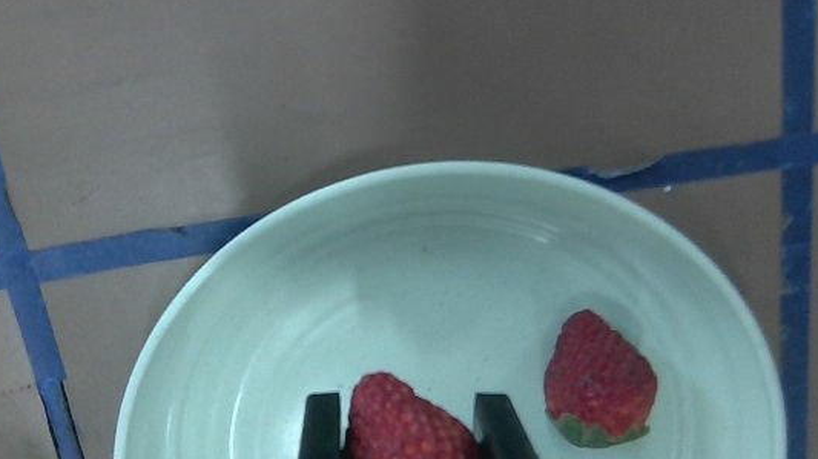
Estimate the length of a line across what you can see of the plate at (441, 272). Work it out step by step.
Actual size ≈ 16.9 cm
Edge pixels: (147, 339), (763, 337)
Size in the image = √((763 − 147)² + (339 − 337)²) = 616 px
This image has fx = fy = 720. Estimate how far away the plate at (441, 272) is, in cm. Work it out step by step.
Depth = focal length × actual size ÷ size in the image = 720 × 16.9 ÷ 616 = 19.8 cm
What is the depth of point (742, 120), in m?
0.210
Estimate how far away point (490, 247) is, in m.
0.209
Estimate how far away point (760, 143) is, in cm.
21.2
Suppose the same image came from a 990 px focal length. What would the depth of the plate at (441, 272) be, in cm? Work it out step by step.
Depth = focal length × actual size ÷ size in the image = 990 × 16.9 ÷ 616 = 27.2 cm
